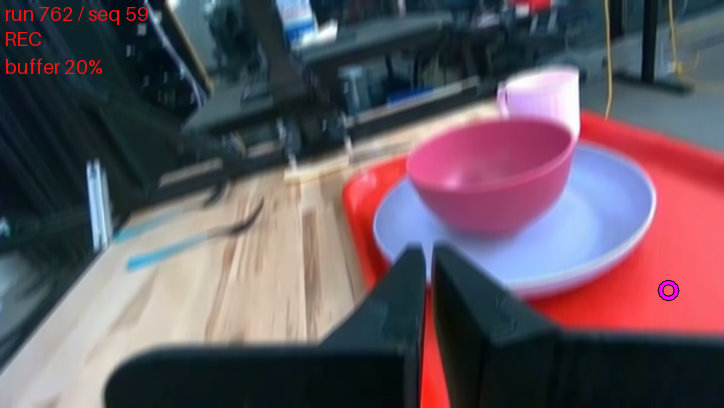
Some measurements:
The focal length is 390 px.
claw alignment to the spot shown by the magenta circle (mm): right: 188 and down: 104
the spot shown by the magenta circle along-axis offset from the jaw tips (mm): 136
